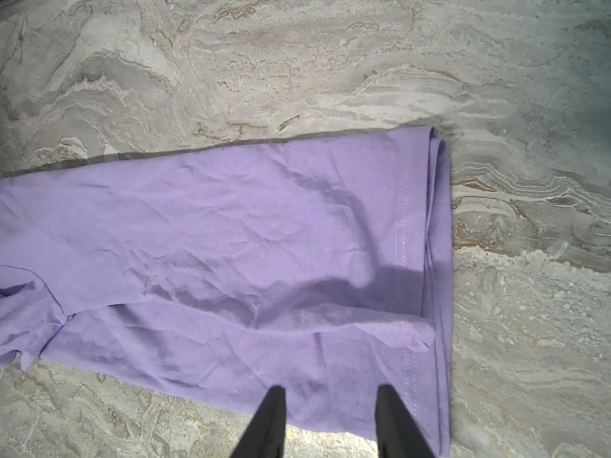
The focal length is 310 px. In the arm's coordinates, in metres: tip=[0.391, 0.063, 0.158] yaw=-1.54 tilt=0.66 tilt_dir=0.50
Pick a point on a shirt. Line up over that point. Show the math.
Shirt: at (202, 253)
Where the gripper would land: (398, 325)
Gap right in the image ≈ -0.191 m
Gap up in the image ≈ 0.050 m
Image right, in the arm's axes = (cos(yaw), sin(yaw)) = (cos(-1.54), sin(-1.54)) = (0.031, -1.000)
Image up, in the arm's axes = (-sin(yaw), cos(yaw)) = (1.000, 0.031)
Move = gap right × image right + gap up × image up = -0.191 × (0.031, -1.000) + 0.050 × (1.000, 0.031) = (0.044, 0.193) m
Target = tip + move = (0.391, 0.063) + (0.044, 0.193) = (0.435, 0.256) m
Distance to move = √(0.044² + 0.193²) = 0.198 m
Lined up before moving (within 0.02 m)? 0.198 ≥ 0.02, so no
